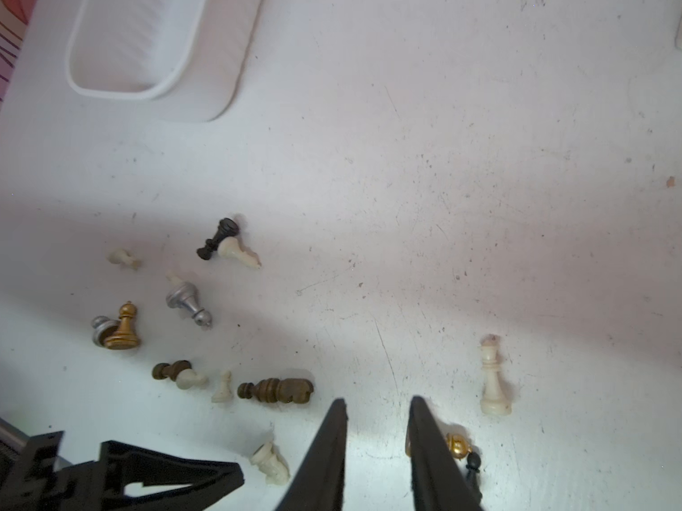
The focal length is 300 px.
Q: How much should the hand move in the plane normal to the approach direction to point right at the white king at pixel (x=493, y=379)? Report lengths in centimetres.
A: 7.3 centimetres to the right, then 7.5 centimetres down
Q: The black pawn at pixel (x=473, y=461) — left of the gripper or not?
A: no
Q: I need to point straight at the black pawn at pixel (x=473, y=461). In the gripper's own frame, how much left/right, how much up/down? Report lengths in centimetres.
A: 6.0 centimetres to the right, then 12.0 centimetres down
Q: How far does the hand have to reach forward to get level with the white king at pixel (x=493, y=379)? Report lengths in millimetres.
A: 77 millimetres
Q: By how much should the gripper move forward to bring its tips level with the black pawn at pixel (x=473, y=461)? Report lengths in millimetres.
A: 54 millimetres
